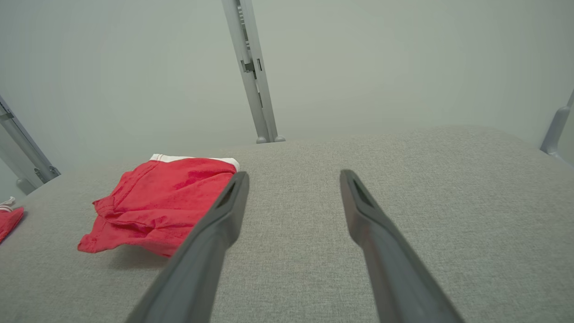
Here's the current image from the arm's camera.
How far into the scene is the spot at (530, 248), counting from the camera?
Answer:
0.213 m or so.
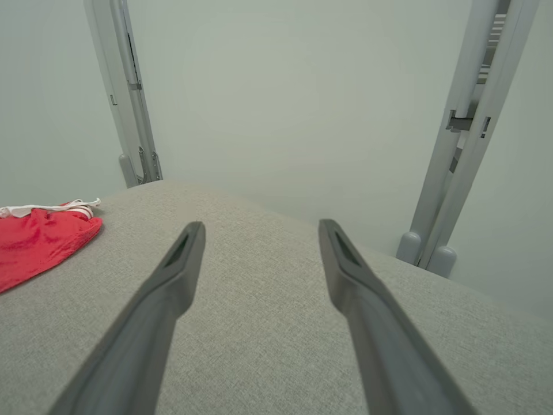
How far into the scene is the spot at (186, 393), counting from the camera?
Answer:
0.215 m or so.
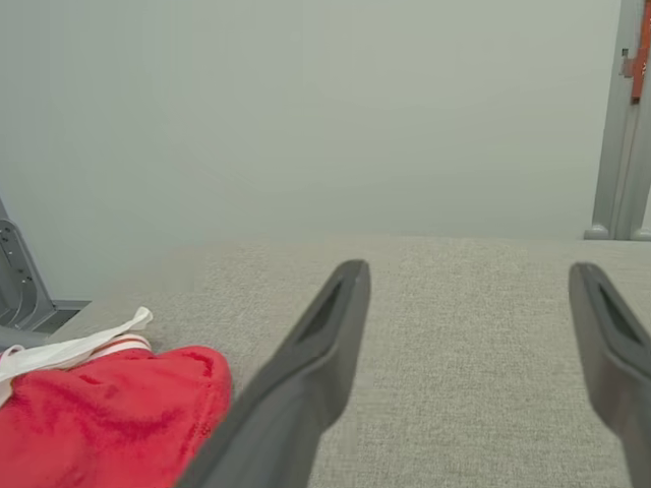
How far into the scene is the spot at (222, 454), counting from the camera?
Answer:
0.068 m or so.
